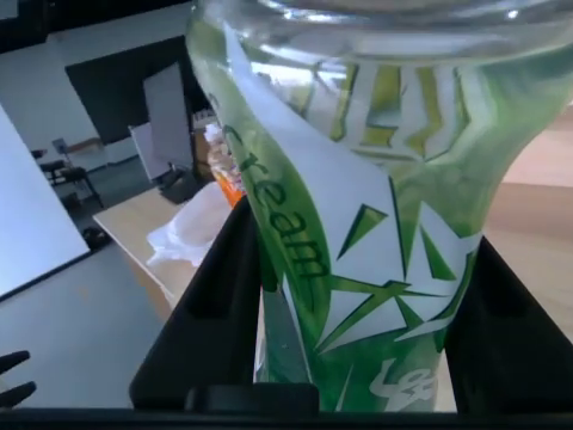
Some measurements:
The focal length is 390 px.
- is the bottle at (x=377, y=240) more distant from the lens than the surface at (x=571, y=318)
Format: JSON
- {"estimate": false}
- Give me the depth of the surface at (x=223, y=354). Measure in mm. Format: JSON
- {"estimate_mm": 75}
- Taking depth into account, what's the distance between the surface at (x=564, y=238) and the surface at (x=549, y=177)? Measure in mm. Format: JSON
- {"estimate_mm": 154}
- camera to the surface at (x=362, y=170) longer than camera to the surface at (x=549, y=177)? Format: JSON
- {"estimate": false}
